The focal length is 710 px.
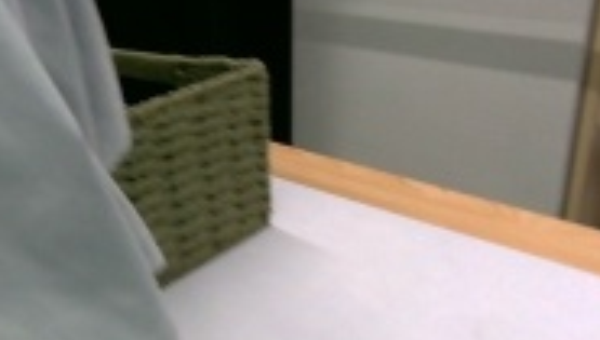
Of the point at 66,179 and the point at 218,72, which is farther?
the point at 218,72

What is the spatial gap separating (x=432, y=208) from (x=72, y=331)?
1.174 feet

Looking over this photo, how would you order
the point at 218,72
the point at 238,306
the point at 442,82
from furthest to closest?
the point at 442,82 > the point at 218,72 > the point at 238,306

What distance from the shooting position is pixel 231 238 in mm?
477

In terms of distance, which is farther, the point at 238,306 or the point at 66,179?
the point at 238,306

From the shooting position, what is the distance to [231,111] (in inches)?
17.73

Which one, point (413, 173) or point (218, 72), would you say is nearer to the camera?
point (218, 72)

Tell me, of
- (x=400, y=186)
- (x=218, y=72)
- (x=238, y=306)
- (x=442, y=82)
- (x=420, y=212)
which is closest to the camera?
(x=238, y=306)

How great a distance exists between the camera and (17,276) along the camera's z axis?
9.94 inches

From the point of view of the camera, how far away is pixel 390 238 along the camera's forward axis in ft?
1.60

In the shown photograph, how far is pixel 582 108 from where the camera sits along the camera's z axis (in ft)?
4.86

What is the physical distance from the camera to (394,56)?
168.1 centimetres

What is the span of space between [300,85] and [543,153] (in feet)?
2.06

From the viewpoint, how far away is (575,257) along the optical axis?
485mm

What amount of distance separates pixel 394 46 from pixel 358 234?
1.24 m

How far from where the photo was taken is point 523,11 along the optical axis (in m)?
1.49

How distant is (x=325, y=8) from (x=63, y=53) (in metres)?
1.49

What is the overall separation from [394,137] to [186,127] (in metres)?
1.35

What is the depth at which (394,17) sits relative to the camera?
65.12 inches

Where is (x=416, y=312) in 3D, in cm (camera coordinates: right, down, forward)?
(6.6, 8.2, 40.5)

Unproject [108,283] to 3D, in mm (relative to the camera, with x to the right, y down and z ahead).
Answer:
(-75, 44, 267)

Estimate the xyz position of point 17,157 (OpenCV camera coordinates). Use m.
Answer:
(-0.103, -0.005, 0.251)

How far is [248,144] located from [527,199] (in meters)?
1.25
